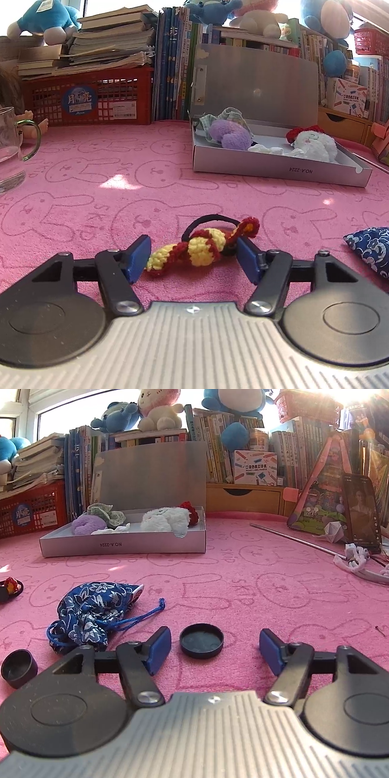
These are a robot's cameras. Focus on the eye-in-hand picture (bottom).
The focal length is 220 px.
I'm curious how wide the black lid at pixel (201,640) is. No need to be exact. Just about 0.03 metres.
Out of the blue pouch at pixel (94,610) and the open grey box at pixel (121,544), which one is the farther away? The open grey box.
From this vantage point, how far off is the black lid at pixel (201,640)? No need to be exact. Estimated at 0.16 metres.
